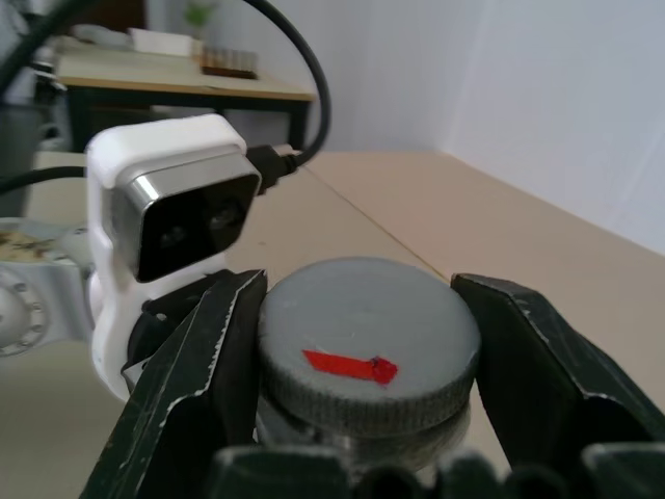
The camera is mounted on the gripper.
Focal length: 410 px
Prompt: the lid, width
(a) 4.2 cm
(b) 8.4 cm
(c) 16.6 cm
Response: a

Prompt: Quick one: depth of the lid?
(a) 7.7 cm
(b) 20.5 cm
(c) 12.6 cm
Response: a

